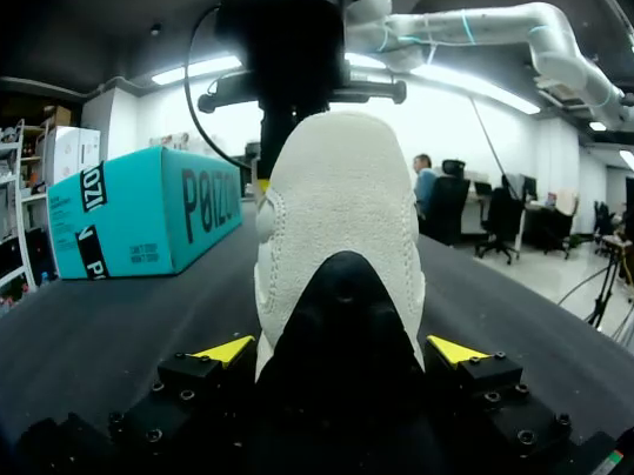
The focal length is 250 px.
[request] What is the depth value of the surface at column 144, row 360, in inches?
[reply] 4.7 inches.
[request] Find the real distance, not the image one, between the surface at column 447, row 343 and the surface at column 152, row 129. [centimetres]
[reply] 407.5 centimetres.
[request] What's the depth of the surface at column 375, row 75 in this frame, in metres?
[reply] 2.817 metres.
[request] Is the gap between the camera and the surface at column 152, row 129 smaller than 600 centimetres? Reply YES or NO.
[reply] YES.
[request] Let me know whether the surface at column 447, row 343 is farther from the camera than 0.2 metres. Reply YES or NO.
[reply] NO.
